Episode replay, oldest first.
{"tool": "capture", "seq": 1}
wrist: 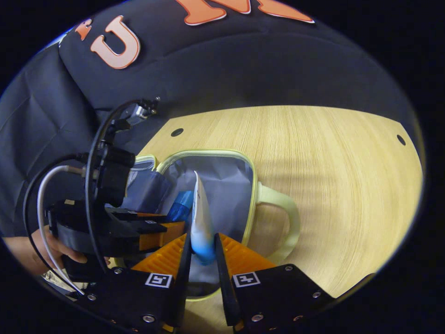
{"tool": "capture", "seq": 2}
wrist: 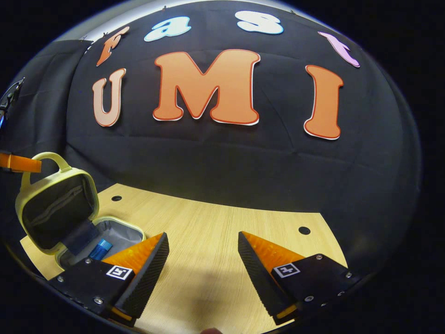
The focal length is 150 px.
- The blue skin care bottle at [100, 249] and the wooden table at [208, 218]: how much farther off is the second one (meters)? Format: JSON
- {"result_m": 0.269}
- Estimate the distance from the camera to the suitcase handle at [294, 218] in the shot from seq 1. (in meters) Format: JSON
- {"result_m": 0.215}
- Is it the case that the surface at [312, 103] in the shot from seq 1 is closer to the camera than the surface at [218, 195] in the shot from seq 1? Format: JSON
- {"result": false}
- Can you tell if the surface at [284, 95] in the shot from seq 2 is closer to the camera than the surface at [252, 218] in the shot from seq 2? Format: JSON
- {"result": true}
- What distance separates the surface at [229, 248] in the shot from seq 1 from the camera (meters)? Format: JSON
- {"result_m": 0.110}
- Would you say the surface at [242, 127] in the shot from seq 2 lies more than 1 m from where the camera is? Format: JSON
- {"result": false}
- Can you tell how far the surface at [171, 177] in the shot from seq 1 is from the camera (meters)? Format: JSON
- {"result_m": 0.299}
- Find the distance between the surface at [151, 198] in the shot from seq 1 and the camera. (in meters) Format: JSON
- {"result_m": 0.251}
